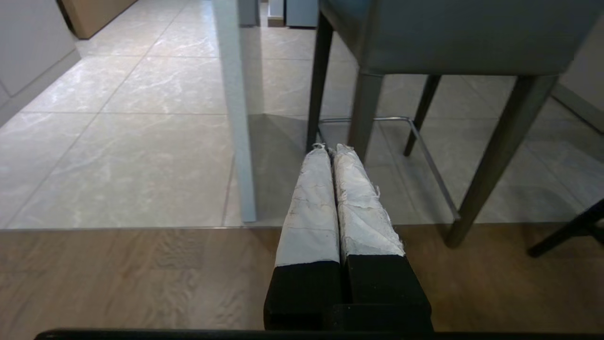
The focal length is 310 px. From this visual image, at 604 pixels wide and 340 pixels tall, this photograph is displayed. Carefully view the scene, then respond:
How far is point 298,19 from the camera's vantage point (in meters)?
2.125

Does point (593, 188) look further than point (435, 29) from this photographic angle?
Yes

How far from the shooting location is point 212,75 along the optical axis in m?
1.624

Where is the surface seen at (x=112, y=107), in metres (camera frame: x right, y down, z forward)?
(-0.851, -0.294, 1.343)

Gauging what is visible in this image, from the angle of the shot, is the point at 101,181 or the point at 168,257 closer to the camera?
the point at 168,257

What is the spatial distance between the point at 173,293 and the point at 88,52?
1.676 metres

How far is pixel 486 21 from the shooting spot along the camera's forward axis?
1.511ft

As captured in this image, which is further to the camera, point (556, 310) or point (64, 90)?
point (64, 90)

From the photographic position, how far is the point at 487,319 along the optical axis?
766 mm

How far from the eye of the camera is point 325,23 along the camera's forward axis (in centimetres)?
80.8

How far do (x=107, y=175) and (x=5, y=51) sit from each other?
771 mm

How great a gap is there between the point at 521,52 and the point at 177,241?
0.906 m

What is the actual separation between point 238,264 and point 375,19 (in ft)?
2.214

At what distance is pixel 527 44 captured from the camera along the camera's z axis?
495mm

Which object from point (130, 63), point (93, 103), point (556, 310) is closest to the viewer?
point (556, 310)

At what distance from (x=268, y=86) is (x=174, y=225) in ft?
2.937

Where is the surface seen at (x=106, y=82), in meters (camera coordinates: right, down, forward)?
(-0.984, -0.458, 1.507)

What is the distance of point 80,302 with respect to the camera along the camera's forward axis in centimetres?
73.8

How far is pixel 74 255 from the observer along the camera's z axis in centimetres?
82.7

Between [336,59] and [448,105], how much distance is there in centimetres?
70.1

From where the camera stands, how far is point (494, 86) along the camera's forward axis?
1692mm

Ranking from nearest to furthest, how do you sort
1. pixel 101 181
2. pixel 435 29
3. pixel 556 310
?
pixel 435 29, pixel 556 310, pixel 101 181

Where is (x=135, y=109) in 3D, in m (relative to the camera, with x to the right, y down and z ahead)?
(-0.744, -0.285, 1.342)
